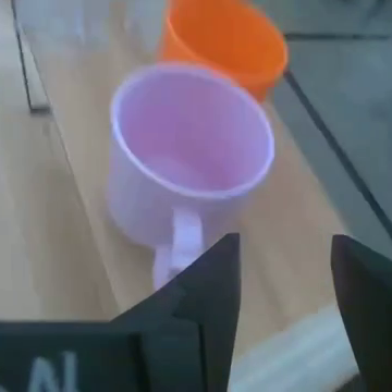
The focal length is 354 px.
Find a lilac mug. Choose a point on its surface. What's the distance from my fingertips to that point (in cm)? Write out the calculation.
Where the fingertips would meet: at (282, 255), depth ≈ 10.9 cm
Lilac mug: at (185, 152), depth ≈ 23.8 cm
Forward = object depth - fingertip depth = 23.8 - 10.9 = 12.9 cm
Right of the fingertips ≈ -5.3 cm
Down from the fingertips ≈ -4.7 cm
Distance = √(forward² + right² + down²) = √(12.9² + (-5.3)² + (-4.7)²) = 14.7 cm
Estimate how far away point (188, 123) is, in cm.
22.5
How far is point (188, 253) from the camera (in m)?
0.162
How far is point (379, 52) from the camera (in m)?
2.628
